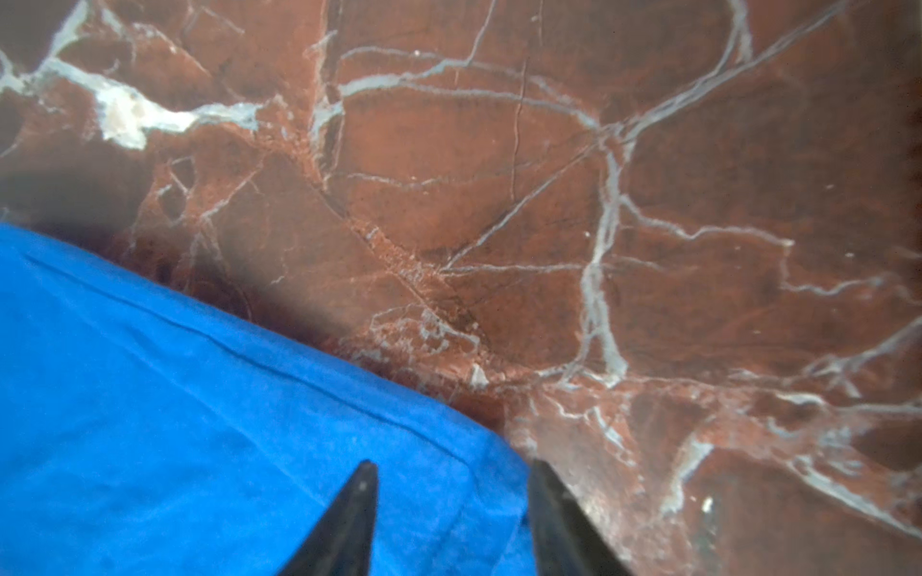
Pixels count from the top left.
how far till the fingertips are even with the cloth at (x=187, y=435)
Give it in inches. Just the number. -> 1.2
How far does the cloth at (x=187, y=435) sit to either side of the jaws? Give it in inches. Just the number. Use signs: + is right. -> -4.1
